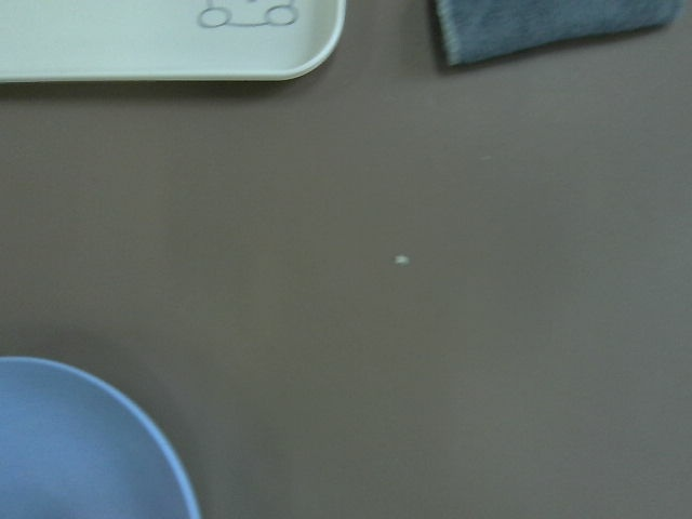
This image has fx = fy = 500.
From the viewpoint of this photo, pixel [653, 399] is 25.7 cm away.
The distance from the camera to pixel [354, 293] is 28.1 cm.
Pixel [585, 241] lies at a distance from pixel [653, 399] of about 8.8 cm.
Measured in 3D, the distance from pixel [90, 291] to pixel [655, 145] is 33.1 cm.
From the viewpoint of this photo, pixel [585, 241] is 26.8 cm away.
